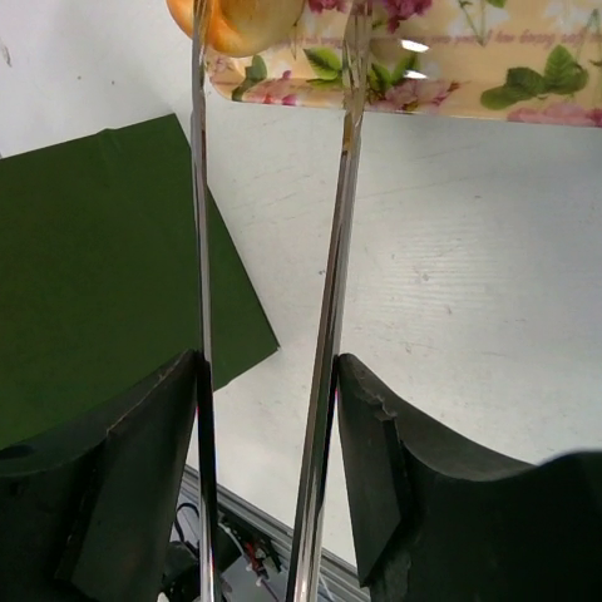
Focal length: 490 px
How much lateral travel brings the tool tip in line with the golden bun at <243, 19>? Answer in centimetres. Maybe 1.6 centimetres to the left.
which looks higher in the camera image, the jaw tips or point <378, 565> In the camera image, the jaw tips appear higher than point <378, 565>.
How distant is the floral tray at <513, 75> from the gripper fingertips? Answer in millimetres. roughly 148 millimetres
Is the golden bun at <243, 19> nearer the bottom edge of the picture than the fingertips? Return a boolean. False.
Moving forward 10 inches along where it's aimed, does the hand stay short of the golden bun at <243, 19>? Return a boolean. false
